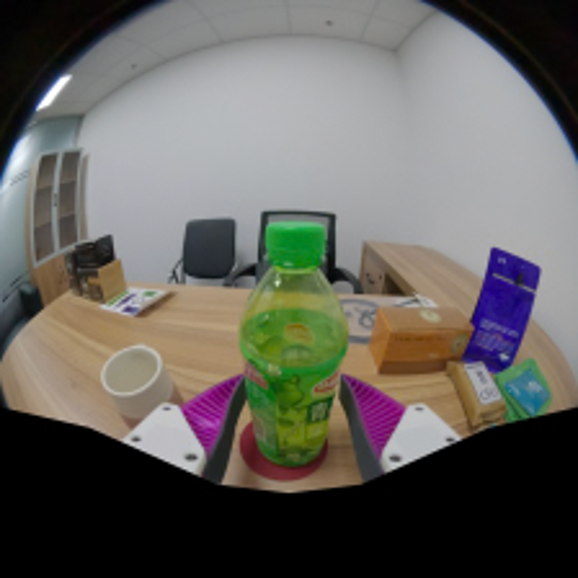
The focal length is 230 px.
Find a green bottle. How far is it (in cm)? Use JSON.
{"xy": [292, 362], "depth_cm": 10.1}
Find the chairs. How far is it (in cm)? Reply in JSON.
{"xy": [207, 251], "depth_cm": 133.2}
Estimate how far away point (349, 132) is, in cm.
125.1
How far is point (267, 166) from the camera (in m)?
1.38
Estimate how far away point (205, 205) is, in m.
1.49
